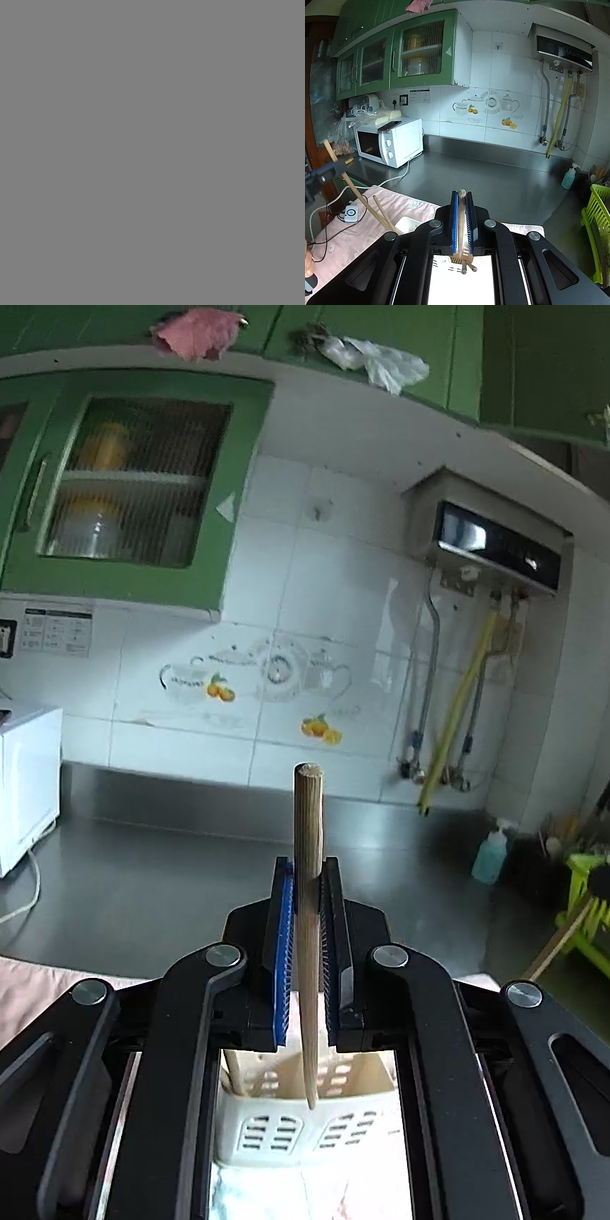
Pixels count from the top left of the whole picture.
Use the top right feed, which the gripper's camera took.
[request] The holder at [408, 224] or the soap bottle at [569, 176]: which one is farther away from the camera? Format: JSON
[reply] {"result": "soap bottle"}
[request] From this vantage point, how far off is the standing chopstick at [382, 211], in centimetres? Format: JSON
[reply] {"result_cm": 25.1}
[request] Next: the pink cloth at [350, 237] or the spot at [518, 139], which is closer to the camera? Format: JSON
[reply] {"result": "pink cloth at [350, 237]"}
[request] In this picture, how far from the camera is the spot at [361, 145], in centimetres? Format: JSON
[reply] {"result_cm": 88.5}
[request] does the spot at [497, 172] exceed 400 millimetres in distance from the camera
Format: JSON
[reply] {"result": true}
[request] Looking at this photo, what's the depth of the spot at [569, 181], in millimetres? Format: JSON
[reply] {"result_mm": 665}
